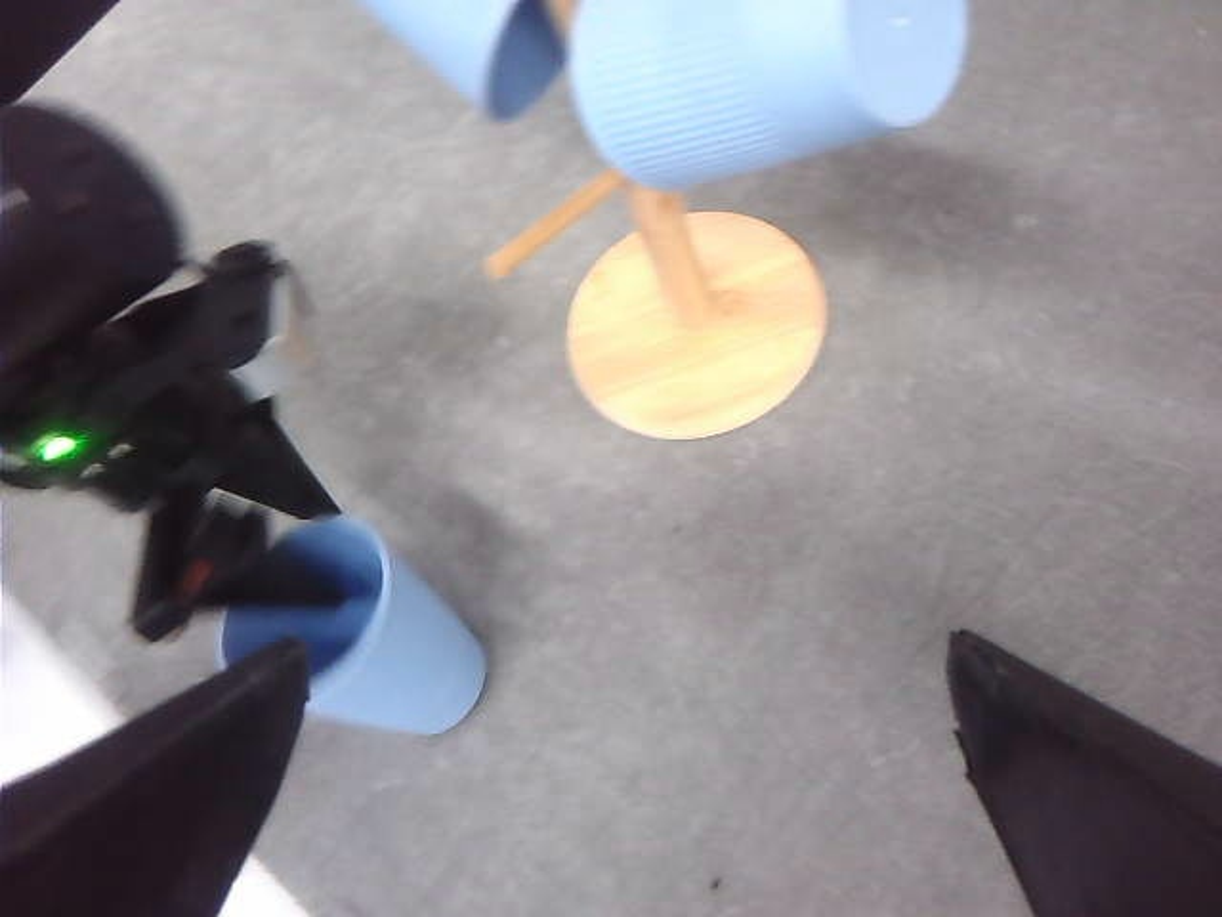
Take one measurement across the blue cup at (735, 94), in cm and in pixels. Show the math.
True size ≈ 12.1 cm
Opposite edges: (575, 94), (948, 94)
Size in the image = 948 − 575 = 373 px
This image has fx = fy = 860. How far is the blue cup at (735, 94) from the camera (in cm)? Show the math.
Distance from the camera = focal length × true size / size in the image = 860 × 12.1 / 373 = 27.9 cm
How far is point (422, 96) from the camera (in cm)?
65.3
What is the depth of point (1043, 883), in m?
0.092
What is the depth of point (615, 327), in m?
0.503
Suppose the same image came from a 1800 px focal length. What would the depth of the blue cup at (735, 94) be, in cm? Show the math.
Distance from the camera = focal length × true size / size in the image = 1800 × 12.1 / 373 = 58.4 cm
